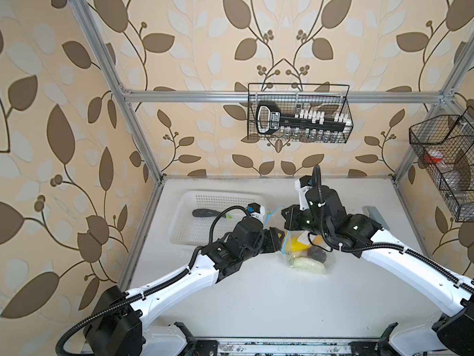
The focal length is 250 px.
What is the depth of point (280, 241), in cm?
74.7
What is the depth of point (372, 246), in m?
0.495
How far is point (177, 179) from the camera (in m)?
1.229
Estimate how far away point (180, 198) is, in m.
1.024
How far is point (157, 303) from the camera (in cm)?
44.8
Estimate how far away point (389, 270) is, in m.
0.504
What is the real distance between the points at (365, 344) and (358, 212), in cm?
52.2
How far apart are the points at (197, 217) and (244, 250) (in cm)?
51.1
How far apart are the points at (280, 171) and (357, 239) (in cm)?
78.3
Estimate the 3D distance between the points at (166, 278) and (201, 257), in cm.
8.9
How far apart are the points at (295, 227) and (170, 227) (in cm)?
51.3
